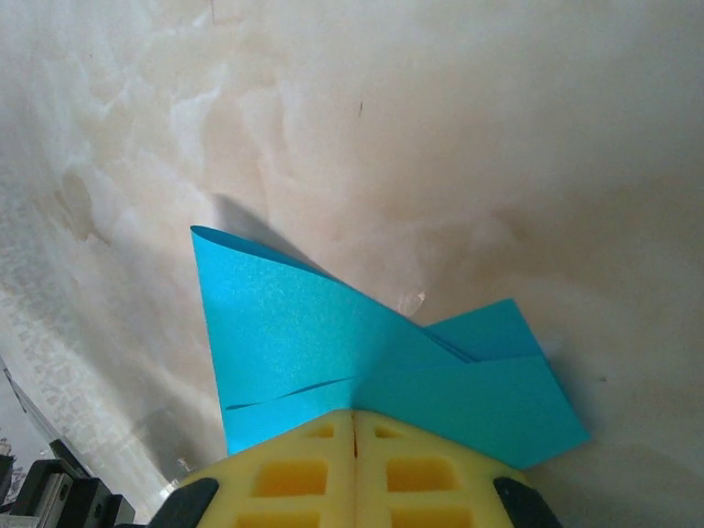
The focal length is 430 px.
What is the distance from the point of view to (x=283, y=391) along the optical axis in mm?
99

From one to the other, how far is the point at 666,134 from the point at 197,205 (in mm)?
91

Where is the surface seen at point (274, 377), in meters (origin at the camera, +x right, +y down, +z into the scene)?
(-0.018, 0.025, 0.098)

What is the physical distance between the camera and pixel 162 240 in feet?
0.40

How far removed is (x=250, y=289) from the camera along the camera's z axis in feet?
0.30

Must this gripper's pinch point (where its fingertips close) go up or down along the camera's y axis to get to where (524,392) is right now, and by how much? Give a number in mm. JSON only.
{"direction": "up", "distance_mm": 18}

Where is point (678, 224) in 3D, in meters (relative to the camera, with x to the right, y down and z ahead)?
(0.033, -0.004, 0.044)

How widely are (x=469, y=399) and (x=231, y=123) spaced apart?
0.218ft

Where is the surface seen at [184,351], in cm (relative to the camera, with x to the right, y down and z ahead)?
(-5.6, 2.7, 14.3)

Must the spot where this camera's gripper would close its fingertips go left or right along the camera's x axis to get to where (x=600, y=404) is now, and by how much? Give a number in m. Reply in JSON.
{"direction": "right", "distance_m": 0.032}

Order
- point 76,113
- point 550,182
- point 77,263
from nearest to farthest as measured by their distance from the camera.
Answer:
point 550,182, point 76,113, point 77,263

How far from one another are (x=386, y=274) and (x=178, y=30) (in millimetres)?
63

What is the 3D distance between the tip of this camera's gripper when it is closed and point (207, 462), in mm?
105

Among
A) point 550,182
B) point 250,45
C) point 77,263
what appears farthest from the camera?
point 77,263

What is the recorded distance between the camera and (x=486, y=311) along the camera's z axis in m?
0.06

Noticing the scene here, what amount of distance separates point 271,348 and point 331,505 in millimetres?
43

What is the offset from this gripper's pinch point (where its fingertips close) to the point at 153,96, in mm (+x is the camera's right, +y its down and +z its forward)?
(-46, -75, 5)

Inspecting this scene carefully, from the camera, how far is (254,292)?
0.298 ft

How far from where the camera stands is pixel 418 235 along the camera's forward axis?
65 millimetres

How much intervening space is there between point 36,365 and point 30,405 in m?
0.24

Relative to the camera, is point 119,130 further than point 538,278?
Yes

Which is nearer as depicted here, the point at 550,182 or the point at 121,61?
the point at 550,182

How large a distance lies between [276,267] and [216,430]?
9.3 centimetres

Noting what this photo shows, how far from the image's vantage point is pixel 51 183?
0.17m

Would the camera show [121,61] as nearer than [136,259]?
Yes

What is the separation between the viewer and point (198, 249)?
0.311 feet

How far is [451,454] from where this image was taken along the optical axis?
0.07 meters
